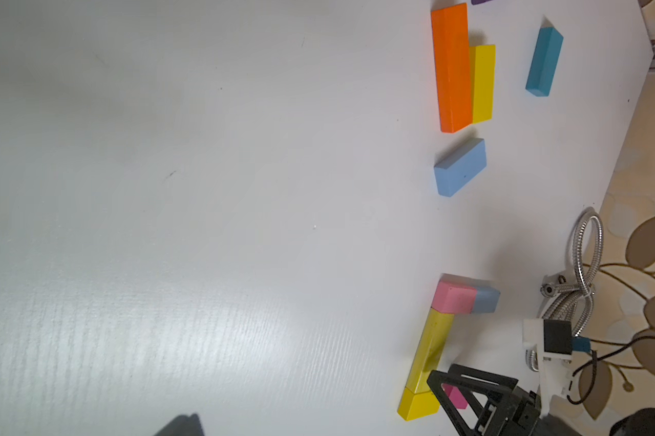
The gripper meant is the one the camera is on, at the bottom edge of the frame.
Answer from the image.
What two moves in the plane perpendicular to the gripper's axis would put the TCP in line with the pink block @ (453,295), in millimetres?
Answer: It's 90mm to the right and 127mm down.
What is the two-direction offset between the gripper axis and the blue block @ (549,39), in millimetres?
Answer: Shift 191mm to the right and 102mm up.
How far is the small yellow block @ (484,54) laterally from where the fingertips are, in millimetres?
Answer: Maybe 100mm to the right.
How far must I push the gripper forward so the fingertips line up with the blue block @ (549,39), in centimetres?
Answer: That'd be 35.0cm.
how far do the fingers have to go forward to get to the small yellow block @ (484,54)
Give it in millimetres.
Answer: Around 270mm to go.
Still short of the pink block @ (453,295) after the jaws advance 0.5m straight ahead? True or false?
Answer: False
